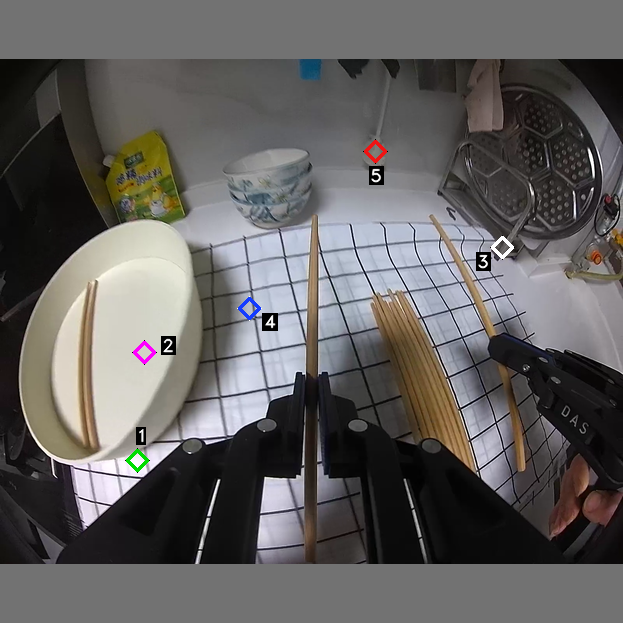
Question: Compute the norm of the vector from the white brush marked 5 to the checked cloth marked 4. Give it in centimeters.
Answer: 35.2

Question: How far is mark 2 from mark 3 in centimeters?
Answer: 56.0

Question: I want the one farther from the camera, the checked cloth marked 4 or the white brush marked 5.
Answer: white brush

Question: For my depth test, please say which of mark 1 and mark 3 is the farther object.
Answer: mark 3

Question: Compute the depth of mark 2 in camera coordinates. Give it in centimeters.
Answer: 20.1

